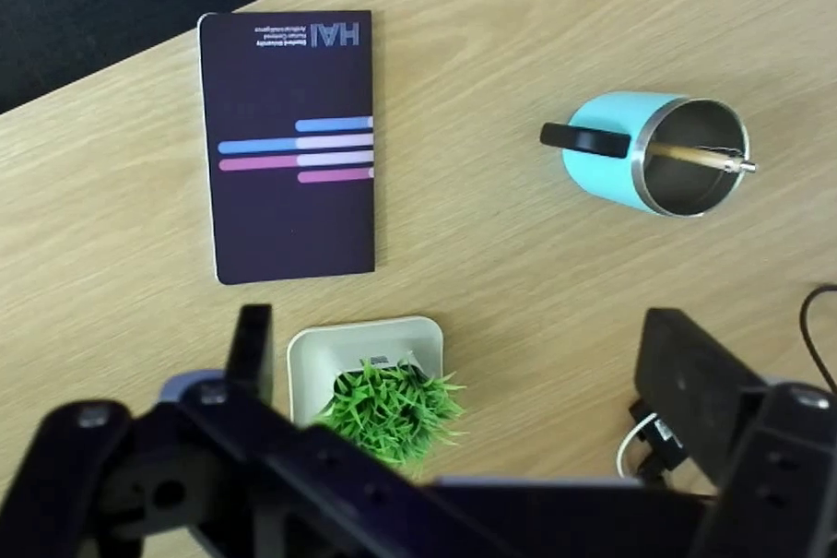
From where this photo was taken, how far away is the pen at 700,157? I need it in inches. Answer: around 19.9 in
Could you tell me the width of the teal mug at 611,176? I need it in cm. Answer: around 9.2 cm
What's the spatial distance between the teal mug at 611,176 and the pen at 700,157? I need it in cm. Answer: around 6.3 cm
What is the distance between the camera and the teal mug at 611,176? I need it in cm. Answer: around 52.0 cm
